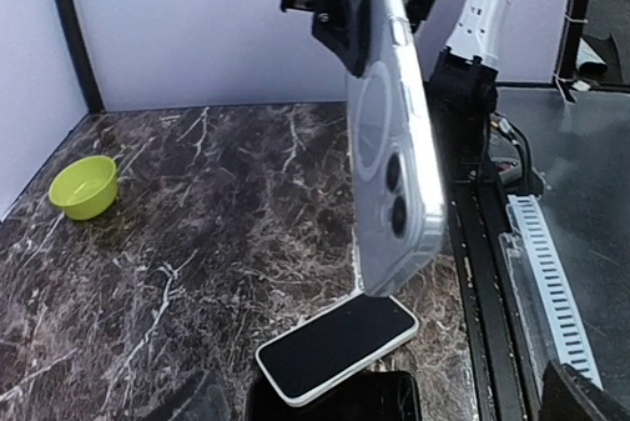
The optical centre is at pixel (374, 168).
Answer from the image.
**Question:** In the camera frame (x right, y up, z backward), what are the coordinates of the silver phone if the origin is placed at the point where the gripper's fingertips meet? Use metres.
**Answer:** (0.007, 0.042, -0.056)

